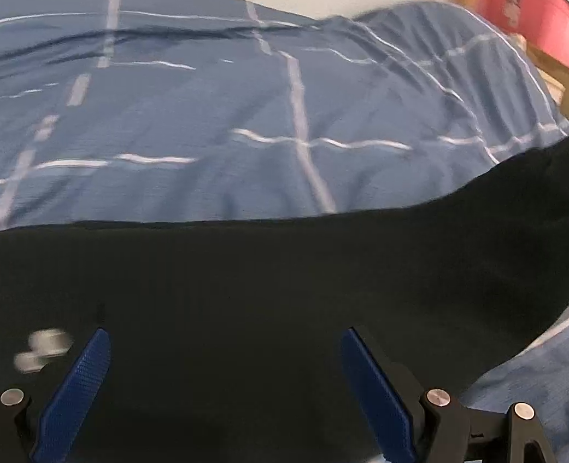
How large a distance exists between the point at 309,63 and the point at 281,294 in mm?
440

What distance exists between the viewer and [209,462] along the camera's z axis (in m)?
0.132

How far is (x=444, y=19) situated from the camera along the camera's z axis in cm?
72.1

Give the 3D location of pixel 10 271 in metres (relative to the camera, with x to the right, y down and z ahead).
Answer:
(-0.172, 0.025, 0.161)

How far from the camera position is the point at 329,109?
431mm

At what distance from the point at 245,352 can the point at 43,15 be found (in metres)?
0.705

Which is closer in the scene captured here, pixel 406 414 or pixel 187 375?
pixel 406 414

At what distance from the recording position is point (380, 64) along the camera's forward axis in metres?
0.605

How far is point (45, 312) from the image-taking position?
6.01 inches

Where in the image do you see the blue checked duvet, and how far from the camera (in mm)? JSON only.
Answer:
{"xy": [146, 113], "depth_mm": 341}

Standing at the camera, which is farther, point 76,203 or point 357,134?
point 357,134

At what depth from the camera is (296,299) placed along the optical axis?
0.653ft

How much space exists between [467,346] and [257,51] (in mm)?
631

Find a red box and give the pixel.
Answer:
[540,9]

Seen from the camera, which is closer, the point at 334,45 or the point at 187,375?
the point at 187,375

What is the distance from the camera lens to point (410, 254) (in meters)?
0.233

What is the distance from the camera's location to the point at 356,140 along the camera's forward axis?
0.400 meters

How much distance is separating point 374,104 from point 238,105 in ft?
0.687

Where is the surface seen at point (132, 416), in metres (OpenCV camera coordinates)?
(-0.072, 0.093, 0.136)
